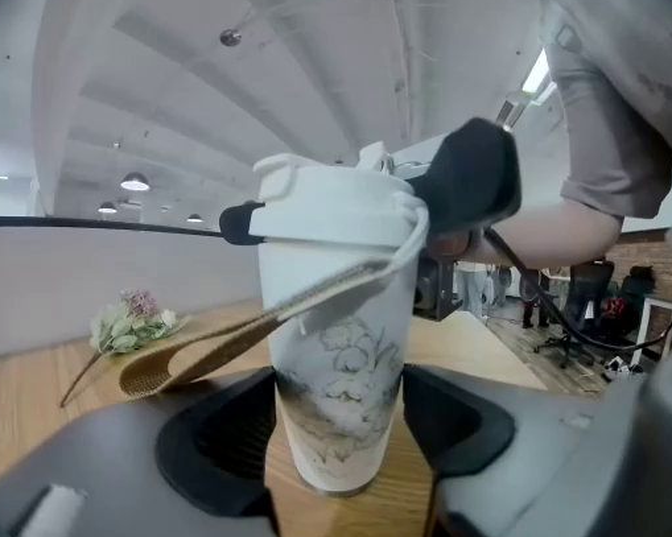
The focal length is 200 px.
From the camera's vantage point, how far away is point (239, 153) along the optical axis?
15.185 ft

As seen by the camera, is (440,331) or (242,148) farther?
(242,148)

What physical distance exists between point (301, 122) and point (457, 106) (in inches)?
117.80

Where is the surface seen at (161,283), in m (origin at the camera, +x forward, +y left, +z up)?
(0.449, 0.479, -0.036)

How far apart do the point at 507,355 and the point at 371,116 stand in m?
4.35

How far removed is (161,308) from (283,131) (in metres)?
4.81

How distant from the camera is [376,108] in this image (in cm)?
303.8

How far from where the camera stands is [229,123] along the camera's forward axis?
3.37 meters

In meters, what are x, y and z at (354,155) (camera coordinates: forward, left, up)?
(4.684, -0.454, 2.900)

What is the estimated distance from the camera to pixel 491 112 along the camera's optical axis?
236.1 cm

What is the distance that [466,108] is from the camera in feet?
8.15

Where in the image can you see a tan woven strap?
(188, 348)

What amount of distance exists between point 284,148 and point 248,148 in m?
0.92

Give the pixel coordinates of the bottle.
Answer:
(334, 388)

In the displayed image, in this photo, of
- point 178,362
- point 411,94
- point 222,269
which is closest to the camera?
point 178,362

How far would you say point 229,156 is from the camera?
4.50 m

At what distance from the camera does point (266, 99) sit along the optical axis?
2.91 metres

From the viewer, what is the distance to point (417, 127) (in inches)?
121.01

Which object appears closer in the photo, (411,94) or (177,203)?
(411,94)
